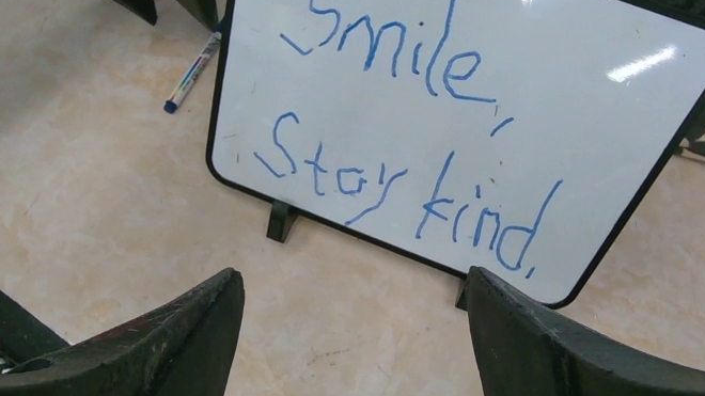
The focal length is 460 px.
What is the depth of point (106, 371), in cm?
6.8
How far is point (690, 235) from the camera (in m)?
0.429
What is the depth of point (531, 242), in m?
0.326
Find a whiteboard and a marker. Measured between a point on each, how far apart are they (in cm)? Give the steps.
Whiteboard: at (456, 97), depth ≈ 29.5 cm
Marker: at (192, 73), depth ≈ 42.8 cm
Difference across the image ≈ 22.7 cm
Depth difference = 42.8 - 29.5 = 13.3 cm
Distance = sqrt(difference across the image^2 + depth difference^2) = sqrt(22.7^2 + 13.3^2) = 26.3 cm
